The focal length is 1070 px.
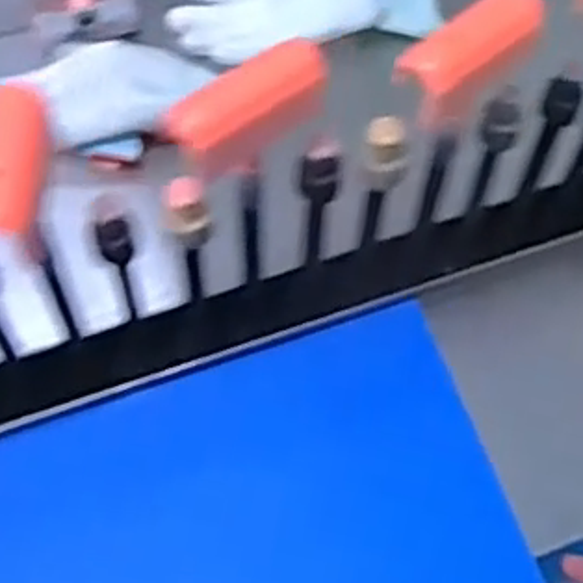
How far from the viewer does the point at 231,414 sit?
27.31 inches

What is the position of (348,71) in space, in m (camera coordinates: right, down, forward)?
(0.043, -0.167, 0.809)

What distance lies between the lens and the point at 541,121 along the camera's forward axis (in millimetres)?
647

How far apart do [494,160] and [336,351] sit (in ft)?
0.528

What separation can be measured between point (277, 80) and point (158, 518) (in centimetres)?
30.8

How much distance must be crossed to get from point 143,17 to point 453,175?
1.000 feet

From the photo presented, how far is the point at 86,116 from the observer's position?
0.715 metres

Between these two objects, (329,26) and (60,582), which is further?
(329,26)

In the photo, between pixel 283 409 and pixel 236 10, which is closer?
pixel 283 409

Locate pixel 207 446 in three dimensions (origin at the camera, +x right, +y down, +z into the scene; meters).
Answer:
(-0.053, 0.098, 0.688)

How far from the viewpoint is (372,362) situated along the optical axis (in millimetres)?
705

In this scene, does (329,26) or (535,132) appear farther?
(329,26)

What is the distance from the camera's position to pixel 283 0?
2.647 feet

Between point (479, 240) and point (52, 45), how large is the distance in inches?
13.73

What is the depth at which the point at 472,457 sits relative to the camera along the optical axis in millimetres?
689

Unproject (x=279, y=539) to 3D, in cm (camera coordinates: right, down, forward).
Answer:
(-0.7, 15.8, 68.8)

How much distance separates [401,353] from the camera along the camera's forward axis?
2.316 feet

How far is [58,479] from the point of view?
66.1 cm

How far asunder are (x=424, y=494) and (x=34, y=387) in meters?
0.255

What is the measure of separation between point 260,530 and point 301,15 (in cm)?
37.4

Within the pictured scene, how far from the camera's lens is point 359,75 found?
810 millimetres
